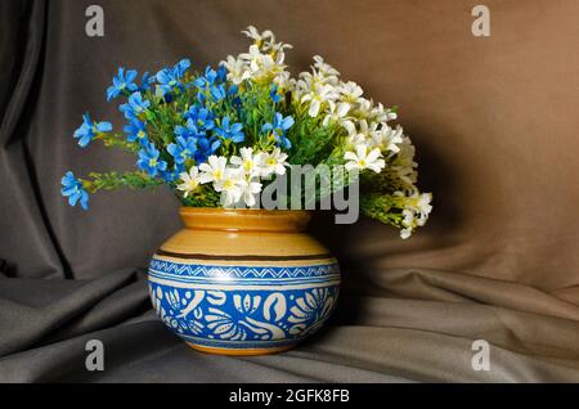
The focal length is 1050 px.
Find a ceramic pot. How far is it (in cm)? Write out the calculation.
Location: (243, 281)
Edges: (148, 279), (339, 282)
Apparent size = sqrt((339 - 148)^2 + (282 - 279)^2) = 191 px
Real size: about 17.0 cm
Depth = focal length * real size / apparent size = 1050 * 17.0 / 191 = 93.5 cm
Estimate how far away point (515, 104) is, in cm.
121.6
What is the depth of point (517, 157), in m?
1.216
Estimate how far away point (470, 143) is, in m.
1.221
